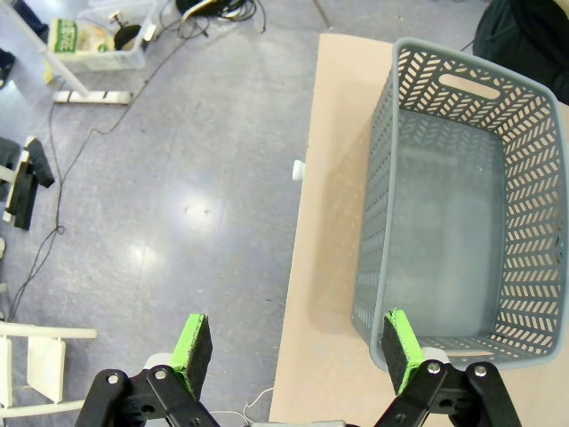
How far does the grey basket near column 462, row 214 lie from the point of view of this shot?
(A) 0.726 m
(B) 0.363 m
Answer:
B
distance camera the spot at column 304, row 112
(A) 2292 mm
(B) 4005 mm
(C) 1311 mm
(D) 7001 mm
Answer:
C
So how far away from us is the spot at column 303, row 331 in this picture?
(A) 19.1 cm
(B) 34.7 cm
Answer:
B
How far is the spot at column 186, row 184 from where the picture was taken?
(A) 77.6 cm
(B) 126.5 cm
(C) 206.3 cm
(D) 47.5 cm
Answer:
B
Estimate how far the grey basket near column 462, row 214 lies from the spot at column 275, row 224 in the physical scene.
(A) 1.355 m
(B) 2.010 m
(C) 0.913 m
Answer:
C
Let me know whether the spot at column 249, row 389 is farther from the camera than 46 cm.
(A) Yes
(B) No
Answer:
A
